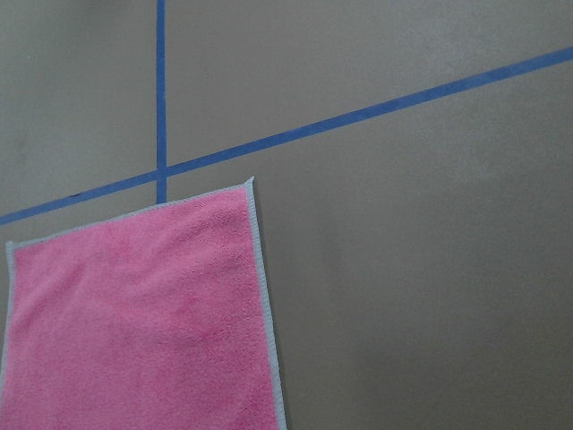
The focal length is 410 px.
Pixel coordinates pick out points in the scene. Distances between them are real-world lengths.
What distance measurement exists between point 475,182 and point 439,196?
0.083 feet

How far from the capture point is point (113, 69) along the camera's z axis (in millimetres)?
439

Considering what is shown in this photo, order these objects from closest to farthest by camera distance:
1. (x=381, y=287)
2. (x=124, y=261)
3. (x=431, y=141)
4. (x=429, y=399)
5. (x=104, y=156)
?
(x=429, y=399) → (x=381, y=287) → (x=431, y=141) → (x=124, y=261) → (x=104, y=156)

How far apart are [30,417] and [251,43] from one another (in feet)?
1.197

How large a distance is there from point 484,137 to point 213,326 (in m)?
0.234

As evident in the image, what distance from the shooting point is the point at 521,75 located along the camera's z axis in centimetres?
29.1

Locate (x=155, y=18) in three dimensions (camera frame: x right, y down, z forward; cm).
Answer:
(-14.2, -21.1, 44.5)

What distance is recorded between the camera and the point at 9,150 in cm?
45.2

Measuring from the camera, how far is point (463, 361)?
245 millimetres

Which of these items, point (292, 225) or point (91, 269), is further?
point (91, 269)

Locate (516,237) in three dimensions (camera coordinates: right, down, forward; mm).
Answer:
(144, 15, 258)

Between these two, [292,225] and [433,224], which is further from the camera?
[292,225]

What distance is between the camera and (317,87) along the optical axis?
13.58 inches

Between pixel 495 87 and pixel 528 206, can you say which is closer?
pixel 528 206

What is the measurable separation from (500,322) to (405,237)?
7.6cm

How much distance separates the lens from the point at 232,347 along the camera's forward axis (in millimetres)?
291

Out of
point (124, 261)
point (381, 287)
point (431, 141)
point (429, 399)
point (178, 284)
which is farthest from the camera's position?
point (124, 261)

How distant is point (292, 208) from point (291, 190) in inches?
0.59

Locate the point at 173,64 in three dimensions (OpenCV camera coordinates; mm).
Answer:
(-113, -148, 411)

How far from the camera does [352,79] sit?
336mm

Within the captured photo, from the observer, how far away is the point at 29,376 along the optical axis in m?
0.336

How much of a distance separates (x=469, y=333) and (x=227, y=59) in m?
0.307

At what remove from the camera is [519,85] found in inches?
11.40
